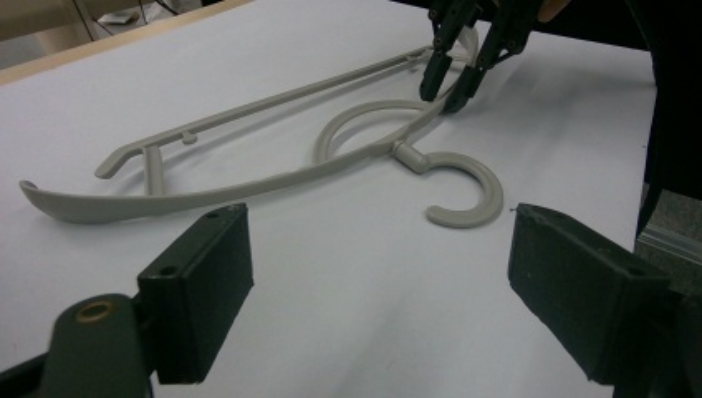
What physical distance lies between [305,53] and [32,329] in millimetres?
331

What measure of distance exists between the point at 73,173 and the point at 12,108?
0.12 metres

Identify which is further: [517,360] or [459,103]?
[459,103]

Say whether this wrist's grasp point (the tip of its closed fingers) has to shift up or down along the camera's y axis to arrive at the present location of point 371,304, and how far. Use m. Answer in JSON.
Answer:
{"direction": "down", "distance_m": 0.045}

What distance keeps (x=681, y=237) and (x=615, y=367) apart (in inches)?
54.63

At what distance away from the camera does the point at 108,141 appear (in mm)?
267

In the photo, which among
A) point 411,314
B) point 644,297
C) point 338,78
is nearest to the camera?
point 644,297

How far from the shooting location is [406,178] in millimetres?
250

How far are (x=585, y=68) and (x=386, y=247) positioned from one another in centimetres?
34.2

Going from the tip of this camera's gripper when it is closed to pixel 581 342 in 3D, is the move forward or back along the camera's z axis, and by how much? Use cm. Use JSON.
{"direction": "back", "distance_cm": 3.7}

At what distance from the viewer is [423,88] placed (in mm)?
311

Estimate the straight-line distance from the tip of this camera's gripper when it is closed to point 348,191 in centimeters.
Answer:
12.6

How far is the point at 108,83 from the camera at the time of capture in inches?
13.04

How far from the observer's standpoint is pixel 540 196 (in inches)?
9.53

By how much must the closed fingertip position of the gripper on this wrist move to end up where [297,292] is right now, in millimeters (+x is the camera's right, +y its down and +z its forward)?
(-37, 40, 69)

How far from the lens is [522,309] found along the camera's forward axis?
18.1cm

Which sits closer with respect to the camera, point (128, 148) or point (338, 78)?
point (128, 148)

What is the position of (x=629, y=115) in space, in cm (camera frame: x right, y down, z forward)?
(25.1, -7.6, 32.1)

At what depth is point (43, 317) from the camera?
0.17 meters

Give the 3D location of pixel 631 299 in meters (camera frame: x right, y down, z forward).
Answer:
(0.052, 0.019, 0.066)

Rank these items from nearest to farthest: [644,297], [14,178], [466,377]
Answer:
[644,297]
[466,377]
[14,178]

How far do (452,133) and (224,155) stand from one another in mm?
179

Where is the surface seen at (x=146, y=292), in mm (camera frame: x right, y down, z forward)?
(-37, 17, 65)

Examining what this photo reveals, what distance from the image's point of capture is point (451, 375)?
15.7 centimetres

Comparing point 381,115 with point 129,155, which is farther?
point 381,115

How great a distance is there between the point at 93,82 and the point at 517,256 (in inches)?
15.34

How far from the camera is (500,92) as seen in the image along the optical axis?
1.133ft
